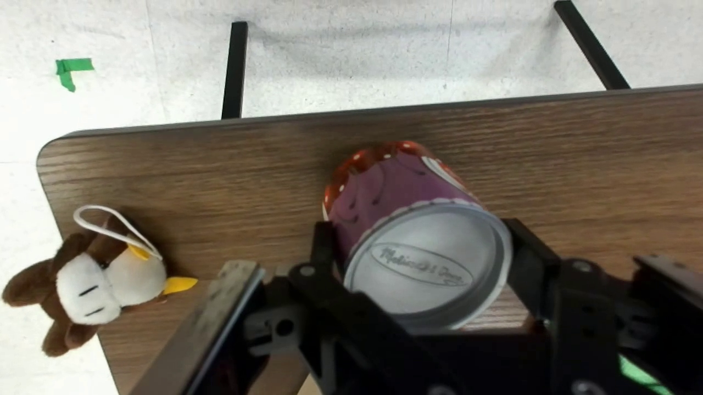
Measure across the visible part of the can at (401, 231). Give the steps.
Actual span ≈ 8.5 cm
Opposite edges: (338, 167), (480, 311)
Span in the image = √((480 - 338)² + (311 - 167)²) = 202 px
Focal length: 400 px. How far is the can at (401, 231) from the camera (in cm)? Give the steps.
Distance = focal length × actual span / span in the image = 400 × 8.5 / 202 = 16.8 cm
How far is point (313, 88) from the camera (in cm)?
92.9
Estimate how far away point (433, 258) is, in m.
0.16
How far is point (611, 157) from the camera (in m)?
0.21
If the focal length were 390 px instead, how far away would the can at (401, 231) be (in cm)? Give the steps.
Distance = focal length × actual span / span in the image = 390 × 8.5 / 202 = 16.4 cm
